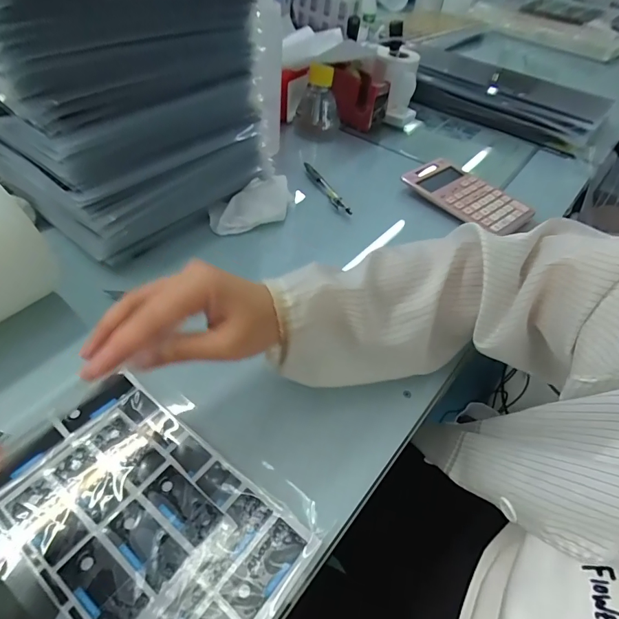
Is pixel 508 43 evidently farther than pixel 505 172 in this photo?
Yes

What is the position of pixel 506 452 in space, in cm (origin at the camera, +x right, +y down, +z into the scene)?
(15.6, 11.4, 32.2)

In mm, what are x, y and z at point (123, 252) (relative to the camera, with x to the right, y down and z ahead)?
(-212, -65, 464)

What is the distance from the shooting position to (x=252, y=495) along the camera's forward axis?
30.6 cm

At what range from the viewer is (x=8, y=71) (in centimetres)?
33.9

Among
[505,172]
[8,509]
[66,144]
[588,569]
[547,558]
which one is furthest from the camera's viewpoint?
[505,172]

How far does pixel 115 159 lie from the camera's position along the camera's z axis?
411 mm

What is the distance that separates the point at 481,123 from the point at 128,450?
2.736 feet

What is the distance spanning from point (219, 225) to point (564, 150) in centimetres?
62.3

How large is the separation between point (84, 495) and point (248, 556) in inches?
5.04

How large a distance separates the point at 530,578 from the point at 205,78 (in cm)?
54.5

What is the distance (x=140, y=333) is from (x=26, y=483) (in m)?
0.16

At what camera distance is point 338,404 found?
0.38 metres

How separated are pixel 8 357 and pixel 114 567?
0.25 metres

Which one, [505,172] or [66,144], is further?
[505,172]

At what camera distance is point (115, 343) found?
0.813 ft

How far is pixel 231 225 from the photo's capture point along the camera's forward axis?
1.703ft

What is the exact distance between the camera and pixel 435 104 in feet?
2.71

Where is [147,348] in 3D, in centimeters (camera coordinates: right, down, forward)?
(-10.0, 2.4, 25.2)

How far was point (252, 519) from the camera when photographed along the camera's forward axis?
297 mm

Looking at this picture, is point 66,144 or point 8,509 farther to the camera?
point 66,144

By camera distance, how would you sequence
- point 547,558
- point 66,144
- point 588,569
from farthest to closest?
point 66,144
point 547,558
point 588,569

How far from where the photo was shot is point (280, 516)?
0.30 meters
